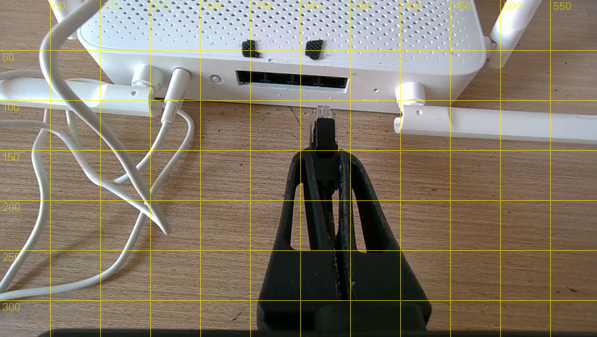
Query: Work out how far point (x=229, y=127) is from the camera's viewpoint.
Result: Around 6.4 inches.
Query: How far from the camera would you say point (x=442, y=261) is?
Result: Around 5.4 inches.
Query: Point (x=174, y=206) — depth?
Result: Around 5.6 inches.
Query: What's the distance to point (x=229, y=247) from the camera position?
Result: Around 5.4 inches.
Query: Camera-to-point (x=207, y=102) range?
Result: Around 6.6 inches.
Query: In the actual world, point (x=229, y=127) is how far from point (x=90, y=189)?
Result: Around 2.9 inches.
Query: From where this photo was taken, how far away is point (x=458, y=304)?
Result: Around 5.1 inches.
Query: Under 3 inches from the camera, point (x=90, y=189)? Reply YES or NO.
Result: NO.
